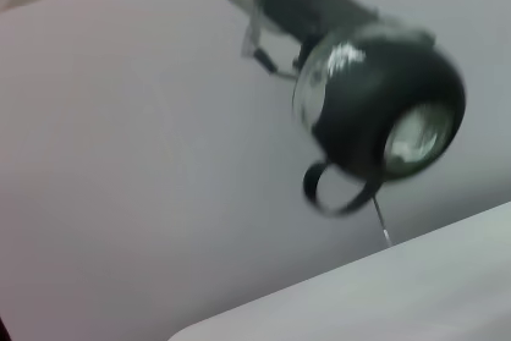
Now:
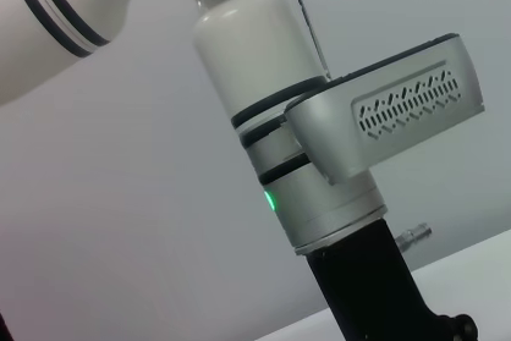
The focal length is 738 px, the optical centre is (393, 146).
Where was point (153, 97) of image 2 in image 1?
[140, 57]
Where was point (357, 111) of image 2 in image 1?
moved
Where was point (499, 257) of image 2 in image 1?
[488, 234]
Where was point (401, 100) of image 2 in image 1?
moved
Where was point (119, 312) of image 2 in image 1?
[100, 275]
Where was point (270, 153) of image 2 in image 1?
moved
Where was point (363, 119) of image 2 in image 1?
moved
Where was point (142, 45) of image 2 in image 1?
[129, 3]
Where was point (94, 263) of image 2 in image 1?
[76, 224]
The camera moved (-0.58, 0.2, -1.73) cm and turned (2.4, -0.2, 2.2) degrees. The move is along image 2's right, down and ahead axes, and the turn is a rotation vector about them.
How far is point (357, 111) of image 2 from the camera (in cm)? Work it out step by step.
Match in image 1: it moved, so can't triangulate
Depth by eye ≈ 37.5 cm
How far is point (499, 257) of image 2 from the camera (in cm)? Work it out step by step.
Match in image 1: (488, 234)
Lens distortion: small
Without the rotation = (488, 234) rotated by (-2.4, 0.2, -2.2) degrees = (495, 262)
Disparity in y = 262 - 257 = 5 px, too small to triangulate
Depth by eye ≈ 76.4 cm
